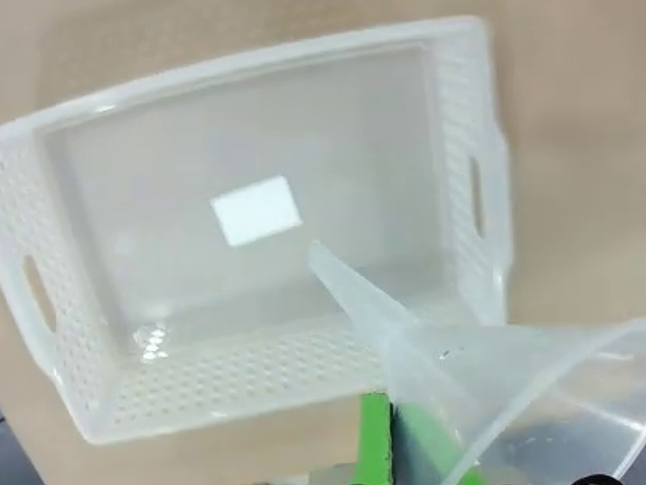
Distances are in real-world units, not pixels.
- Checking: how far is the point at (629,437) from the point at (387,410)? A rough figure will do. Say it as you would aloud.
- seventy-five millimetres
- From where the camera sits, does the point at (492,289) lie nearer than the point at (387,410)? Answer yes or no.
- no
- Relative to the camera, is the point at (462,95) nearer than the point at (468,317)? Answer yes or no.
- yes
